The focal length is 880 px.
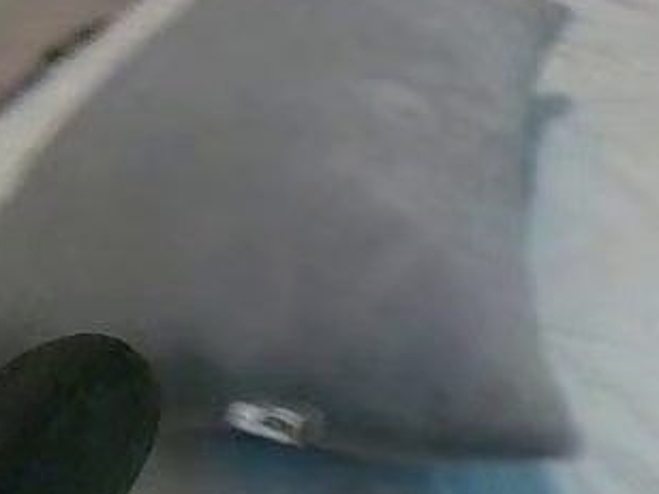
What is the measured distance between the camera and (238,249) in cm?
32.6

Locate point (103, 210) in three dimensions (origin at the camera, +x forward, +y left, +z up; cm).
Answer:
(35.1, 8.9, 1.3)

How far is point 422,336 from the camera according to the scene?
0.305 meters

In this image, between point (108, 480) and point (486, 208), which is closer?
point (108, 480)

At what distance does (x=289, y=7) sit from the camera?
46.1cm

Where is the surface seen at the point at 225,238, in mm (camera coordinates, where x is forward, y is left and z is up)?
(330, 39, 2)

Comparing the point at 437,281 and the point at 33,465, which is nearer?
the point at 33,465

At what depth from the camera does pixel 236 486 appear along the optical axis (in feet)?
1.247

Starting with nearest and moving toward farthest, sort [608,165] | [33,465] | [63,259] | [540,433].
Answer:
[33,465] < [540,433] < [63,259] < [608,165]

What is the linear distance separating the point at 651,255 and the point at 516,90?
11.6 cm

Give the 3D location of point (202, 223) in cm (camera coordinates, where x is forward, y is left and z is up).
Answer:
(33.6, 4.8, 0.8)

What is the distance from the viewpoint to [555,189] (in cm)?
54.5

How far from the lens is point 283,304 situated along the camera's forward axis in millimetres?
313

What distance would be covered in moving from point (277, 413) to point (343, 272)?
0.185ft

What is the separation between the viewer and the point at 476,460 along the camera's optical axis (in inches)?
12.02

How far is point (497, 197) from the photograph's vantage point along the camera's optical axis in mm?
373

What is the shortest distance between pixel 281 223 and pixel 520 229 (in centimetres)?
10.9

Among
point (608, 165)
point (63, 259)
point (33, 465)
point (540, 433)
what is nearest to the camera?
point (33, 465)

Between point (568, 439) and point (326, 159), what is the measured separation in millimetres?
141

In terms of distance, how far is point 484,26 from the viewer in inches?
19.60

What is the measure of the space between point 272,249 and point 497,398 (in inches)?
3.82

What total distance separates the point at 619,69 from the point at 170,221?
1.536 feet

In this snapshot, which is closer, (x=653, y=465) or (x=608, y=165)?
(x=653, y=465)
